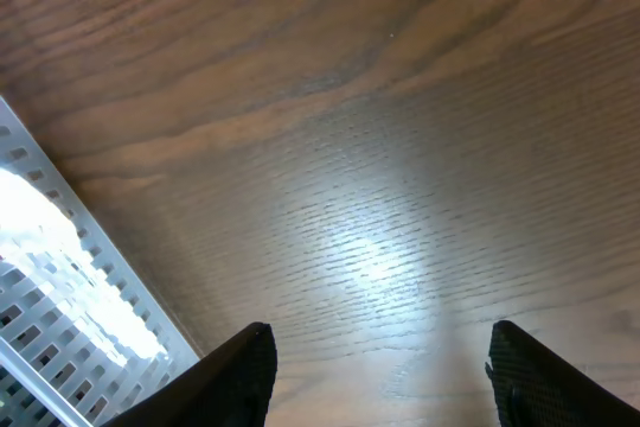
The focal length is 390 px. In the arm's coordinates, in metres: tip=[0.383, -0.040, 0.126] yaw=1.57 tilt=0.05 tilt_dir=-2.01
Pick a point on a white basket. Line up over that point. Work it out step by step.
White basket: at (96, 349)
Where the gripper would land: (388, 177)
Error right in the image ≈ -0.167 m
Error up in the image ≈ -0.092 m
Image right, in the arm's axes = (cos(yaw), sin(yaw)) = (cos(1.57), sin(1.57)) = (0.001, 1.000)
Image up, in the arm's axes = (-sin(yaw), cos(yaw)) = (-1.000, 0.001)
Move = error right × image right + error up × image up = -0.167 × (0.001, 1.000) + (-0.092) × (-1.000, 0.001) = (0.092, -0.167) m
Target = tip + move = (0.383, -0.040) + (0.092, -0.167) = (0.475, -0.207) m
Distance to move = √(0.092² + (-0.167)²) = 0.191 m
Already lined up (within 0.02 m)? 0.191 ≥ 0.02, so no
